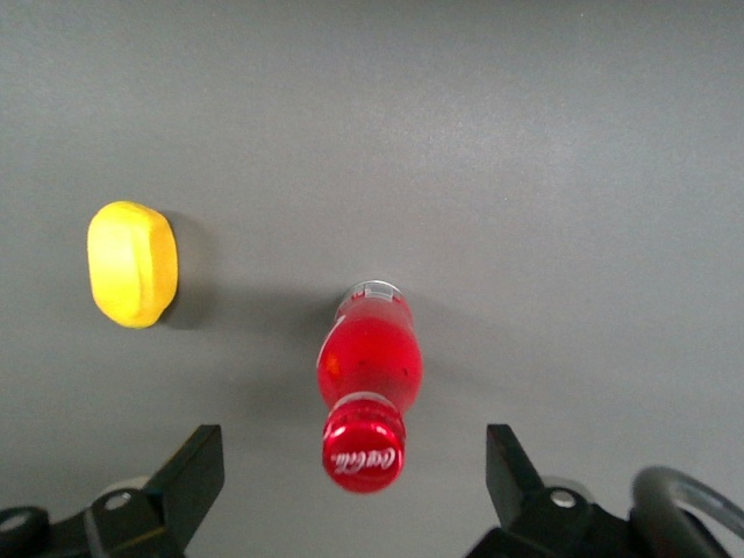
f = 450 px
Estimate the gripper-frame move that brings the fingertips to the lemon. Reply in plain English.
13.8 cm to the left, 4.7 cm up and 11.9 cm forward.
What's the horizontal offset of the coke bottle from the tool tip in this view? Reply in plain English.
0.7 cm to the right to line up with the coke bottle.
how far is the coke bottle in front of gripper along the direction its pointing
Reply in plain English.
It's 2.1 cm.
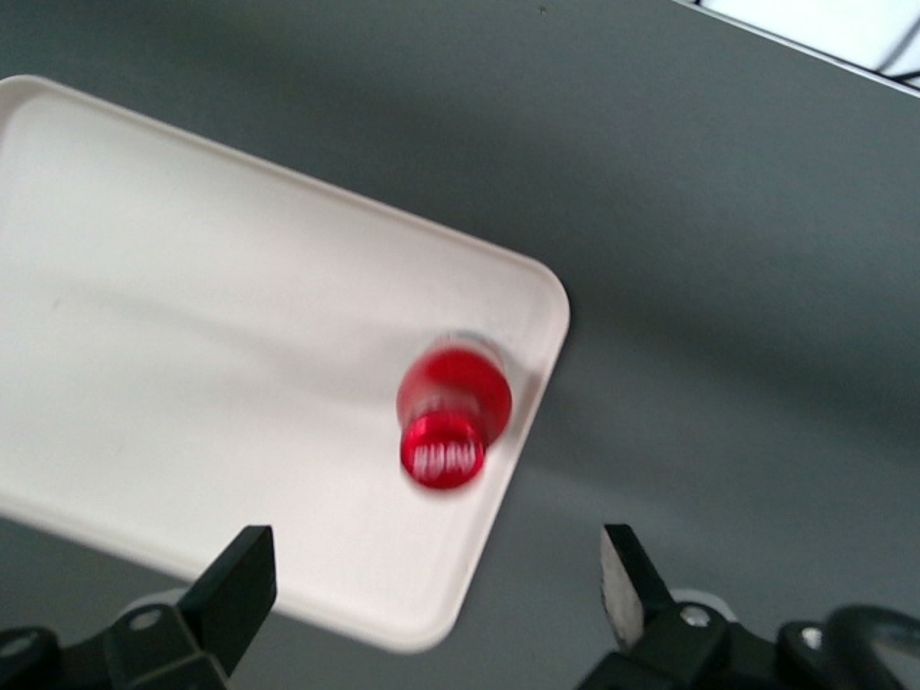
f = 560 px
Estimate the gripper-frame move that brings the fingertips to the tray near <217, 331>. Reply in plain English.
14.8 cm to the left, 3.7 cm up and 19.9 cm forward.
